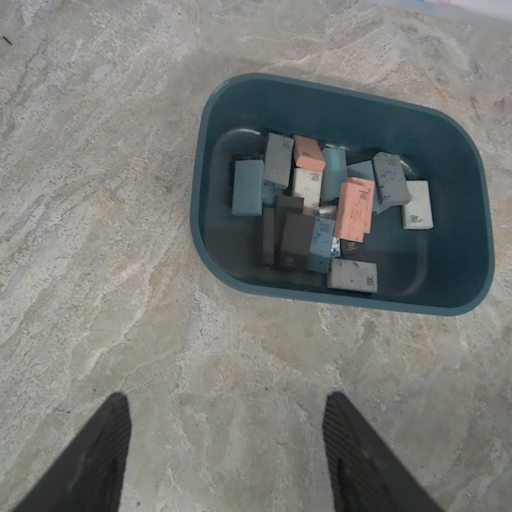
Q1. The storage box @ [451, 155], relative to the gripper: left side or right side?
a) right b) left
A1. a

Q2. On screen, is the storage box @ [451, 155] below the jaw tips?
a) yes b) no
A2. b

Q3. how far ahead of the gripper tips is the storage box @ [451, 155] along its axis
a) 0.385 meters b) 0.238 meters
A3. b

